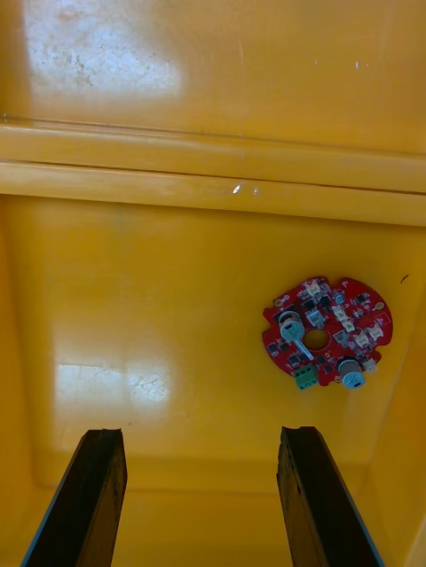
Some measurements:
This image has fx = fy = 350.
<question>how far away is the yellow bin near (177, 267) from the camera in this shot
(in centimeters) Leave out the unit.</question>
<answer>24.4</answer>
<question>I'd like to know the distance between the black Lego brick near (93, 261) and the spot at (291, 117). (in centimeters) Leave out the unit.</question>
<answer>Not in this picture.</answer>
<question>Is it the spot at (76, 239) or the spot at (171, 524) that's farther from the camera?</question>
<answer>spot at (171, 524)</answer>
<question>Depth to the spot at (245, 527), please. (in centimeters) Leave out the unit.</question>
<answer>31.0</answer>
